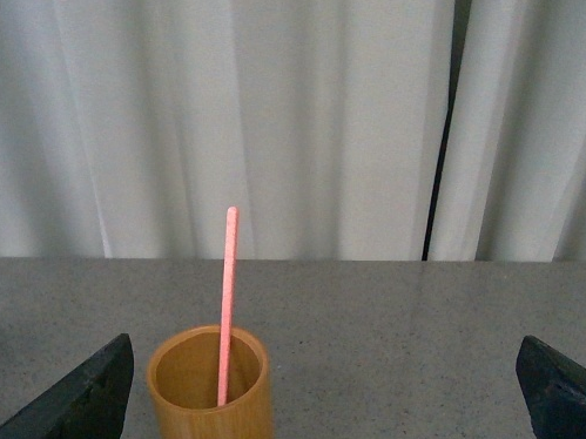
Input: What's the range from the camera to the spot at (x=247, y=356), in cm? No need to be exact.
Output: 33 cm
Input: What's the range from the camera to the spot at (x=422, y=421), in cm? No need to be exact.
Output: 41 cm
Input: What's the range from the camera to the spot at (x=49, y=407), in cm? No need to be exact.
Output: 7 cm
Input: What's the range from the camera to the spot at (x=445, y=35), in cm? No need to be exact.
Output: 53 cm
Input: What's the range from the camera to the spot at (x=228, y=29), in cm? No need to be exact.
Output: 51 cm
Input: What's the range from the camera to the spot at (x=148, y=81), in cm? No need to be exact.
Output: 57 cm
